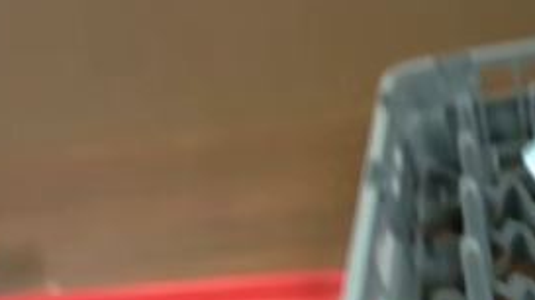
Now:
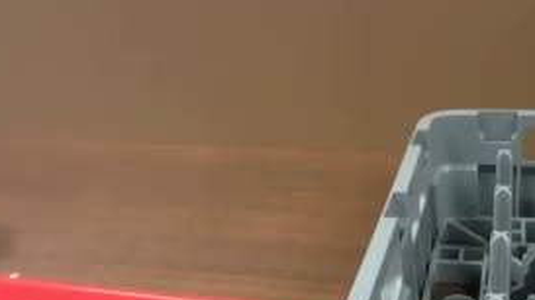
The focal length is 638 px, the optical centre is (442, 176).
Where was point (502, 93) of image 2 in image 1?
[457, 27]
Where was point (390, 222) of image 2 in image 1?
[372, 189]
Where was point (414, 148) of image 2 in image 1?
[381, 111]
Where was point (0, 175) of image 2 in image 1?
[10, 194]
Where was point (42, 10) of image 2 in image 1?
[2, 31]
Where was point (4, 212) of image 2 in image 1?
[25, 230]
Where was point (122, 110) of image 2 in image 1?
[104, 110]
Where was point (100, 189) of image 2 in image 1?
[105, 190]
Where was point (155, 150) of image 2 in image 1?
[145, 141]
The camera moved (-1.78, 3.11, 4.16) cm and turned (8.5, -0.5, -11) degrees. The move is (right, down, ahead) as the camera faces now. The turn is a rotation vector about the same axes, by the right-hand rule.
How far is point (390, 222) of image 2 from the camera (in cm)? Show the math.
Match in image 1: (372, 189)
Lens distortion: small
Corrected for the turn = (372, 189) rotated by (-8.5, 0.5, 11) degrees = (366, 271)
Shift in y = 271 - 222 = 49 px
Pixels from centre = 271 - 176 = 95 px
Depth = (focal length · move down - pixels from centre · move ahead) / shift = (638 · 3.11 - 95 · 4.16) / 49 = (1984.18 - 395.2) / 49 = 1588.98 / 49 = 32.4 cm
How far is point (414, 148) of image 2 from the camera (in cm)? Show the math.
Match in image 1: (381, 111)
Lens distortion: small
Corrected for the turn = (381, 111) rotated by (-8.5, 0.5, 11) degrees = (391, 195)
Shift in y = 195 - 148 = 47 px
Pixels from centre = 195 - 176 = 19 px
Depth = (focal length · move down - pixels from centre · move ahead) / shift = (638 · 3.11 - 19 · 4.16) / 47 = (1984.18 - 79.04) / 47 = 1905.14 / 47 = 40.5 cm
